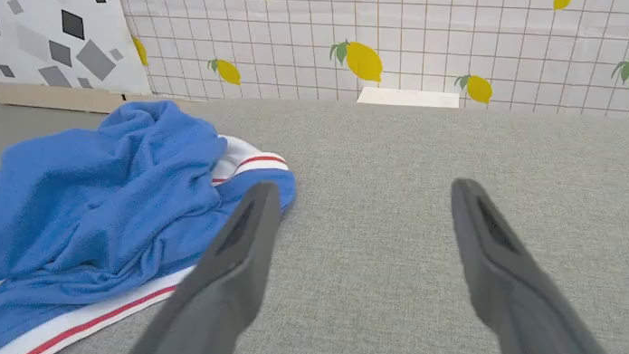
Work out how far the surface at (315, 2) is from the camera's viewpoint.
~0.916 m

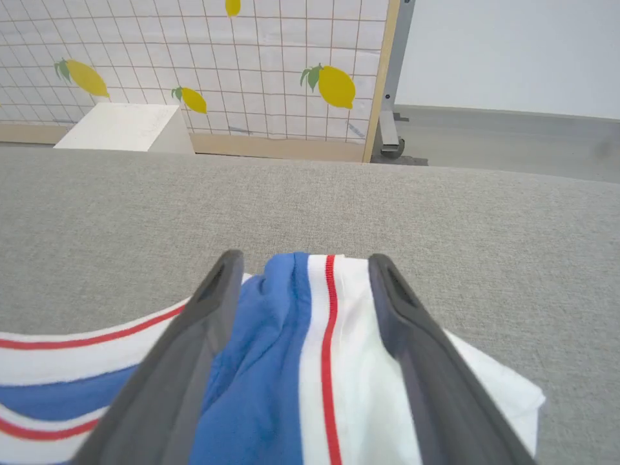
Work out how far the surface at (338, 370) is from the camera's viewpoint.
~0.146 m

